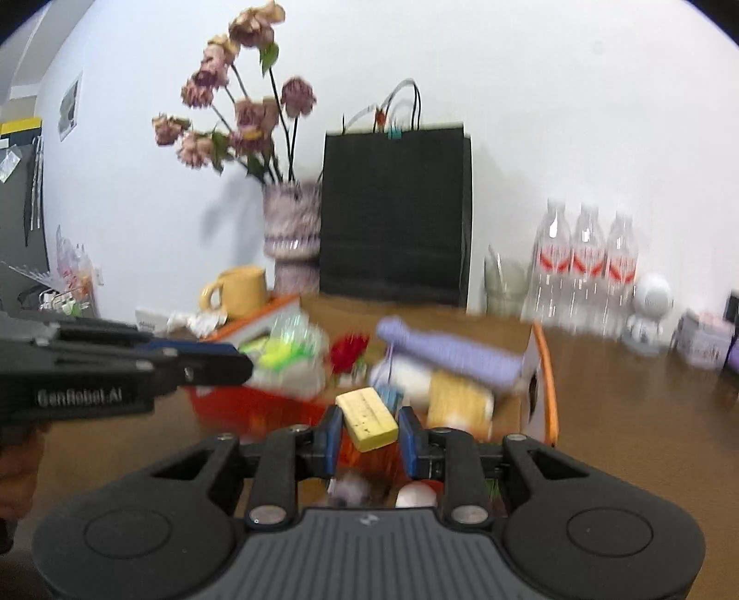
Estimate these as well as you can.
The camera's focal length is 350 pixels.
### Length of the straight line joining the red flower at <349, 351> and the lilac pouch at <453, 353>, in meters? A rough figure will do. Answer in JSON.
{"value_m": 0.12}

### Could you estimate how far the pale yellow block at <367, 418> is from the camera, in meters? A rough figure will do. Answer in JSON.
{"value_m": 0.15}

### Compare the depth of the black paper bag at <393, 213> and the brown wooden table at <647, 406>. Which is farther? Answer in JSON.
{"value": "black paper bag"}

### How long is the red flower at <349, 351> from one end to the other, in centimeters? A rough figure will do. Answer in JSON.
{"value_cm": 5}

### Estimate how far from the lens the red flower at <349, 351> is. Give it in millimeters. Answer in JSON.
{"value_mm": 382}

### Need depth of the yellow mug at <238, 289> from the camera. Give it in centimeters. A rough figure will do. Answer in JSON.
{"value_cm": 59}

